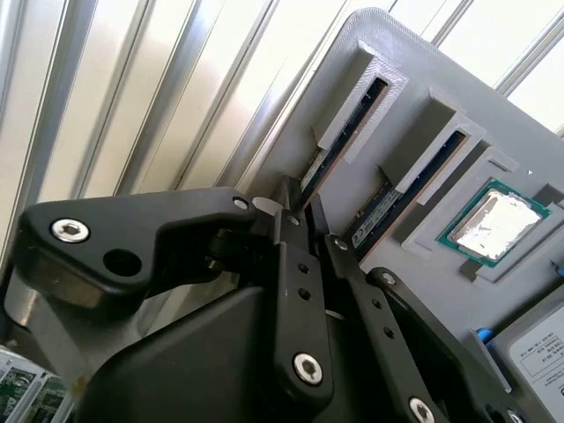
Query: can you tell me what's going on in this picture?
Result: a black robot gripper is reaching toward memory sticks held in a grey tray that also holds a processor, all on a ribbed metal surface.
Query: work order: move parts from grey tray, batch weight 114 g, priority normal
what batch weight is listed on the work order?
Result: 114 g
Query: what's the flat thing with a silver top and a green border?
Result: it's a computer processor chip.
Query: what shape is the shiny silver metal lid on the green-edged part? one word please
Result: rectangular
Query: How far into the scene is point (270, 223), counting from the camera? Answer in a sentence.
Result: Point (270, 223) sits 0.121 metres from the camera.
